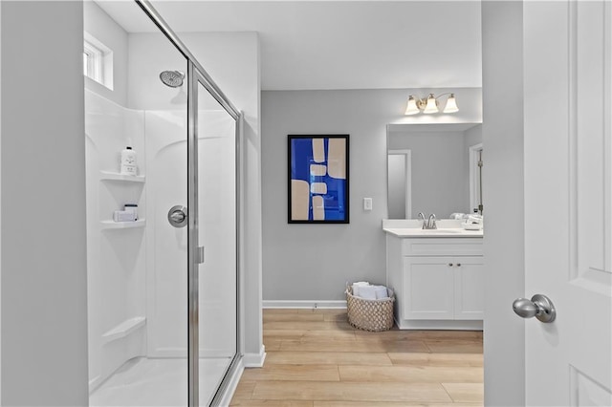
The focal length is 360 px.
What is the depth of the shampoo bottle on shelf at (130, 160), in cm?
135.9
